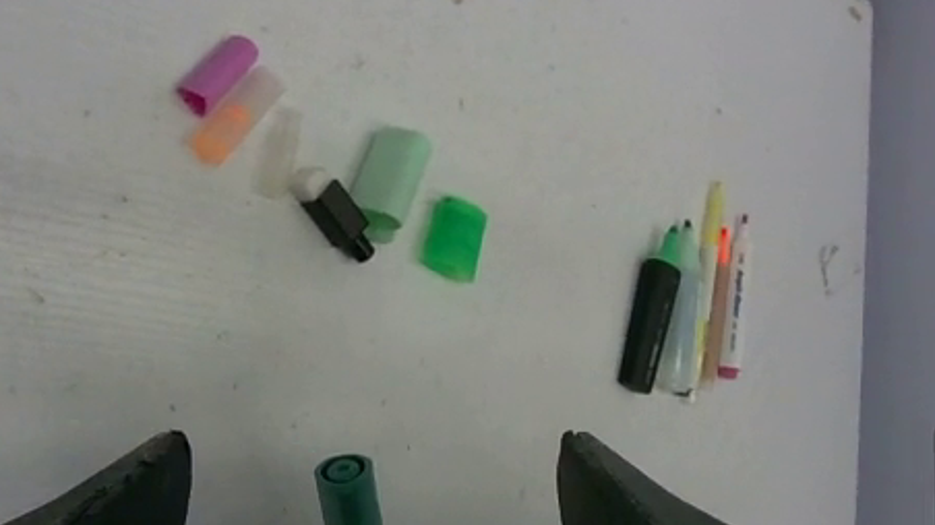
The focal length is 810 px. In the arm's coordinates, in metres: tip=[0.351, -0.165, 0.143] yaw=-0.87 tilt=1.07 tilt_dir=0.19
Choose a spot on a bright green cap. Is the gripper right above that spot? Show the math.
Bright green cap: pixel (344, 478)
Where the gripper would land: (102, 395)
Gap right in the image ≈ 0.004 m
Gap up in the image ≈ -0.010 m
Image right, in the arm's axes = (cos(yaw), sin(yaw)) = (cos(-0.87), sin(-0.87)) = (0.645, -0.764)
Image up, in the arm's axes = (-sin(yaw), cos(yaw)) = (0.764, 0.645)
Move = gap right * image right + gap up * image up = 0.004 * (0.645, -0.764) + (-0.010) * (0.764, 0.645) = (-0.005, -0.010) m
New position = tip + move = (0.351, -0.165) + (-0.005, -0.010) = (0.346, -0.175) m
Length of the move = sqrt((-0.005)^2 + (-0.010)^2) = 0.011 m
Lined up (within 0.02 m)? 0.011 < 0.02, so yes
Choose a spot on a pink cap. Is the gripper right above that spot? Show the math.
Pink cap: pixel (230, 60)
Where the gripper would land: (102, 395)
Gap right in the image ≈ 0.037 m
Gap up in the image ≈ 0.111 m
Image right, in the arm's axes = (cos(yaw), sin(yaw)) = (cos(-0.87), sin(-0.87)) = (0.645, -0.764)
Image up, in the arm's axes = (-sin(yaw), cos(yaw)) = (0.764, 0.645)
Move = gap right * image right + gap up * image up = 0.037 * (0.645, -0.764) + 0.111 * (0.764, 0.645) = (0.109, 0.043) m
New position = tip + move = (0.351, -0.165) + (0.109, 0.043) = (0.460, -0.122) m
Length of the move = sqrt(0.109^2 + 0.043^2) = 0.117 m
Lined up (within 0.02 m)? 0.117 >= 0.02, so no
